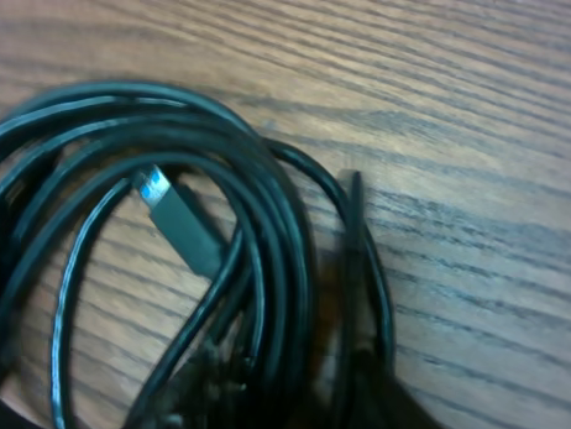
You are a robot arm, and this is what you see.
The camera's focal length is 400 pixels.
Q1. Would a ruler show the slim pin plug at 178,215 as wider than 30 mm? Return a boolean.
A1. false

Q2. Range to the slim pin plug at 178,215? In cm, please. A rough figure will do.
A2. Maybe 12 cm.

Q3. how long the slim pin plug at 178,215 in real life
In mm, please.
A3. Maybe 39 mm.

